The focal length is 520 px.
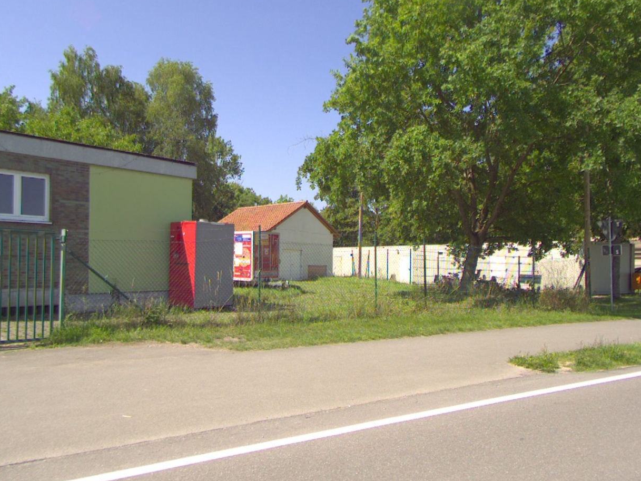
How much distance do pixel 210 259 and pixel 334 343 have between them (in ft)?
19.4

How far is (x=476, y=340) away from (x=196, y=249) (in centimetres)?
711

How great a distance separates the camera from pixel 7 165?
11.0 m

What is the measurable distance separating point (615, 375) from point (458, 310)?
601 centimetres

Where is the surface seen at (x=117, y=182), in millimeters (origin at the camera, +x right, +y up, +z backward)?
(-5243, 1450, -12908)

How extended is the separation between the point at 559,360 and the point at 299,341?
3845 millimetres

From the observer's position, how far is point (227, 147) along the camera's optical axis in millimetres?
69005

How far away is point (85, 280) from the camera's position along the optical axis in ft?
39.9

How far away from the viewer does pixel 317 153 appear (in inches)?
756

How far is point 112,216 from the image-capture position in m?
12.8

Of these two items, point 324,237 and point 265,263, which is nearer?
point 265,263

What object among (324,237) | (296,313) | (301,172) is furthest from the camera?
(324,237)

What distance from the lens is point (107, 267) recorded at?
1265cm

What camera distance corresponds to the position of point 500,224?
20.7 m

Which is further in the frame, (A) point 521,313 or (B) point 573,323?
(A) point 521,313

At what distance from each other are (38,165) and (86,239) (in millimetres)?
2022

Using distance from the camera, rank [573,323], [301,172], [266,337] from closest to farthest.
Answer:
[266,337], [573,323], [301,172]

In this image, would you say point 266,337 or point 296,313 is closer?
point 266,337

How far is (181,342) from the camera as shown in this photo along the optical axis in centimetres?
808

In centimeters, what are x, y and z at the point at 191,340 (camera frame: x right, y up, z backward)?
(-218, -161, -853)

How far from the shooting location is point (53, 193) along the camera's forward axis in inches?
458

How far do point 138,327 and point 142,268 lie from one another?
16.3 feet

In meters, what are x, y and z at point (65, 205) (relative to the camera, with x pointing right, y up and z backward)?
(-6.13, 0.82, -11.84)
